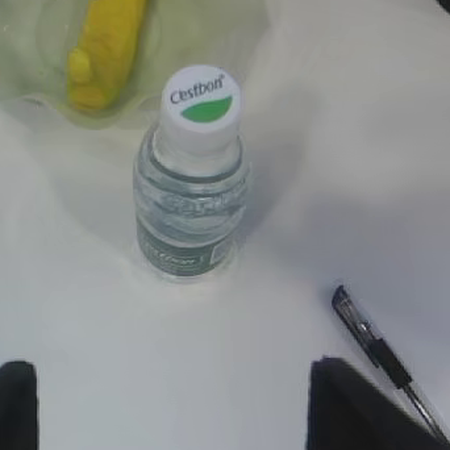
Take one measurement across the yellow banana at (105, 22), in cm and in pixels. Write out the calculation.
True span ≈ 3.7 cm
Endpoints: (86, 18), (140, 31)
Span in pixels = √((140 − 86)² + (31 − 18)²) = 56 px
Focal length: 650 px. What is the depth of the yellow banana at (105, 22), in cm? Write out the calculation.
Depth = focal length × true span ÷ span in pixels = 650 × 3.7 ÷ 56 = 42.9 cm
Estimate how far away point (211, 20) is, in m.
0.450
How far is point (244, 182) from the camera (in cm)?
29.4
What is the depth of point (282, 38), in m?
0.470
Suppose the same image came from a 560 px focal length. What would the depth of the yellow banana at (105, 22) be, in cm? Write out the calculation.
Depth = focal length × true span ÷ span in pixels = 560 × 3.7 ÷ 56 = 37.0 cm
